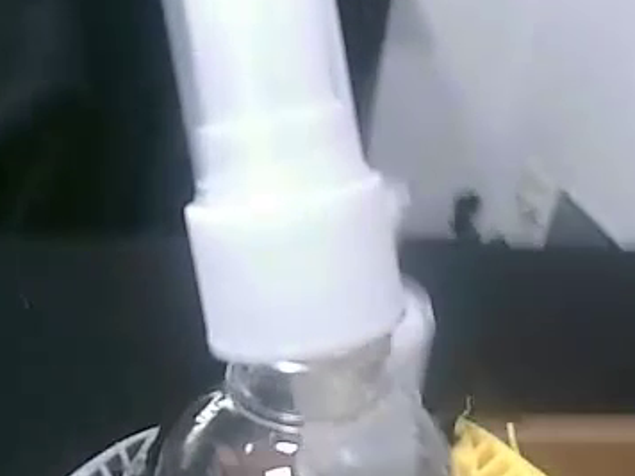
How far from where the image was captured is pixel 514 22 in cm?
174.6

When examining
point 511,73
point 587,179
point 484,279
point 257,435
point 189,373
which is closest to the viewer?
point 257,435

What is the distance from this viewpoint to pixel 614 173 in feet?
4.322

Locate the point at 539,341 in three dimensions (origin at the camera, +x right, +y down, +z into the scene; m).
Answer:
(0.116, 0.054, 0.425)

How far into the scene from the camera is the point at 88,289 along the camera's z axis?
16.68 inches

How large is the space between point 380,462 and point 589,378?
0.331 m

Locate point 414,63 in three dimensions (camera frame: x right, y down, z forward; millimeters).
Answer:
(221, -398, 1896)

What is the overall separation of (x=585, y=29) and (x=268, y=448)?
150.3cm

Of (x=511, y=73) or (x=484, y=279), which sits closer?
(x=484, y=279)

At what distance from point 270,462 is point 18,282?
361 mm

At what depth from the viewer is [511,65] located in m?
1.776

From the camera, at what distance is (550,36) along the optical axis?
1.611 metres

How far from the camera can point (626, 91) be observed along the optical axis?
1.308 metres

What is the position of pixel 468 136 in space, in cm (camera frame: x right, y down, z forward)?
(34.6, -23.2, 190.1)

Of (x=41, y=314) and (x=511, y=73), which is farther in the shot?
(x=511, y=73)

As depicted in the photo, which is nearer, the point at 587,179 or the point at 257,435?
the point at 257,435

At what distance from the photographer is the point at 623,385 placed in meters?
0.396

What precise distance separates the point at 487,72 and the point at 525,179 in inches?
11.67

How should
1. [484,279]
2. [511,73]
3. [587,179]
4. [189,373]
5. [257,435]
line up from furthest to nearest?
[511,73]
[587,179]
[484,279]
[189,373]
[257,435]

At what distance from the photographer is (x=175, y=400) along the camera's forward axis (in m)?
0.349

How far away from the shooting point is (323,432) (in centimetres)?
9.5

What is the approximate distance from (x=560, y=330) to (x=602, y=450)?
17.5cm
